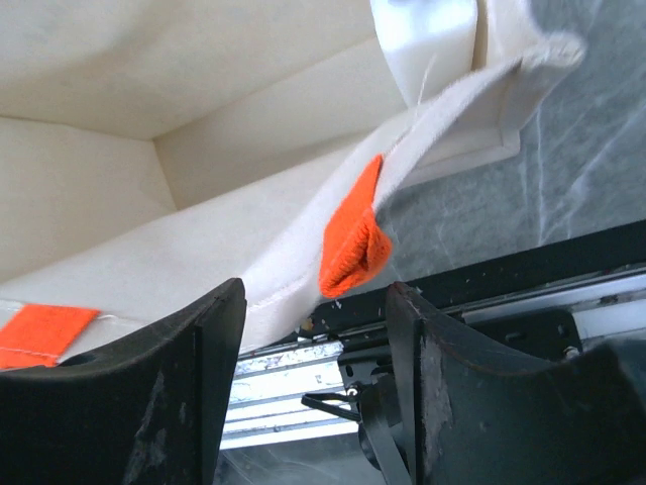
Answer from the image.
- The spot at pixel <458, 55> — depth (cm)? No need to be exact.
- The camera is 19 cm from the spot at pixel <458, 55>.
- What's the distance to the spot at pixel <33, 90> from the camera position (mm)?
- Estimated at 270 mm.
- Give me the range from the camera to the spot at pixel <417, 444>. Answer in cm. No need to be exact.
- I'd estimate 10 cm.
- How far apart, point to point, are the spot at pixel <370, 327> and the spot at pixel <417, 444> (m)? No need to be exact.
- Looks like 0.27 m.
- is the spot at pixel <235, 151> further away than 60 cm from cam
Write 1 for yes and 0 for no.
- 0
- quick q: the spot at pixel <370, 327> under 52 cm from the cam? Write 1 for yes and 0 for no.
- 1
